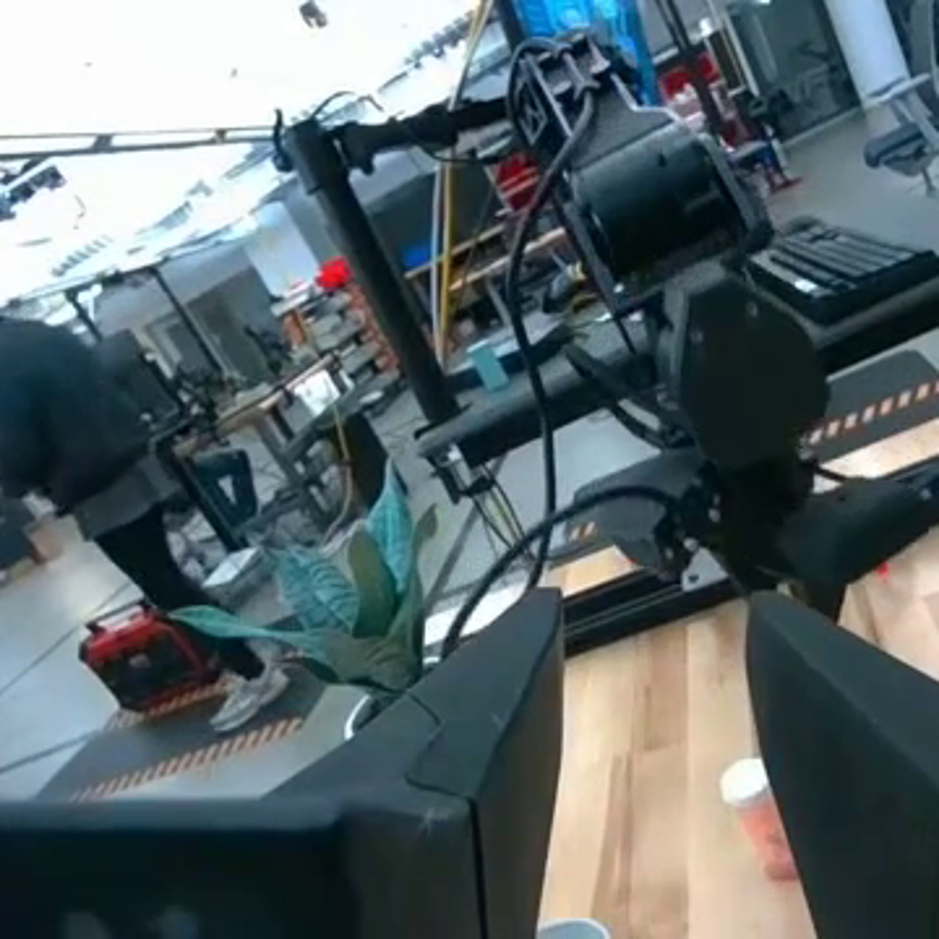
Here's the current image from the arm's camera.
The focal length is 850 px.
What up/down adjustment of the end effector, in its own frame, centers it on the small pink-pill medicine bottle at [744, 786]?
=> Down by 23 centimetres
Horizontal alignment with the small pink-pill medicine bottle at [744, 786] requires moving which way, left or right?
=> Right
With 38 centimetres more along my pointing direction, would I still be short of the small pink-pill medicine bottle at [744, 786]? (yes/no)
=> No
